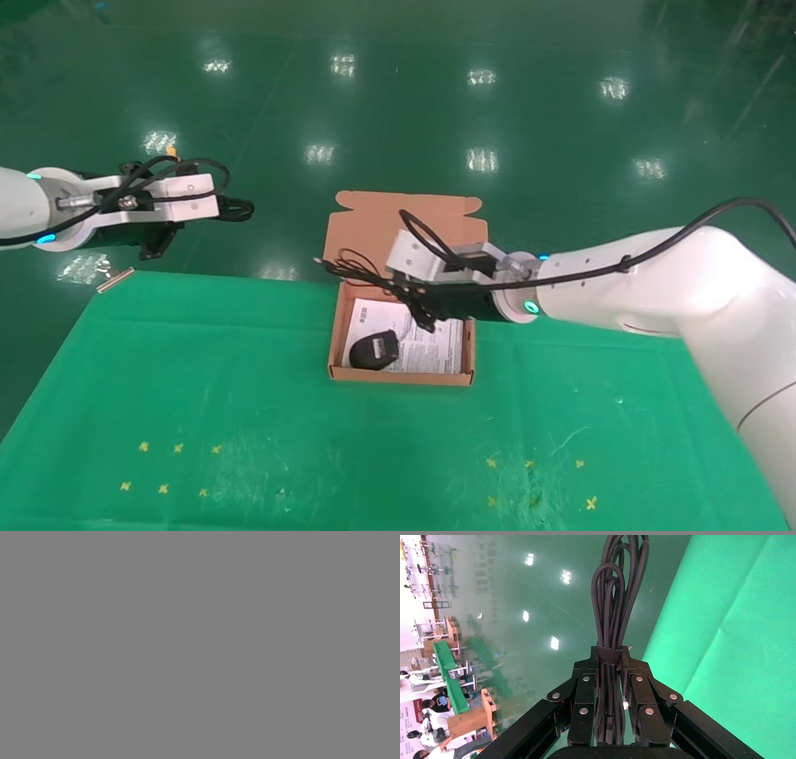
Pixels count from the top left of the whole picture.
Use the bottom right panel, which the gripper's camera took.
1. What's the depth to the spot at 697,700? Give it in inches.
16.2 in.
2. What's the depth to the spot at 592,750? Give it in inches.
2.7 in.
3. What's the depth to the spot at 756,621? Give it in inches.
12.4 in.
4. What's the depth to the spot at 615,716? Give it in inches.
6.0 in.
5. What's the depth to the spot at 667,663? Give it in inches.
17.4 in.
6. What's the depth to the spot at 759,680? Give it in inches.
13.0 in.
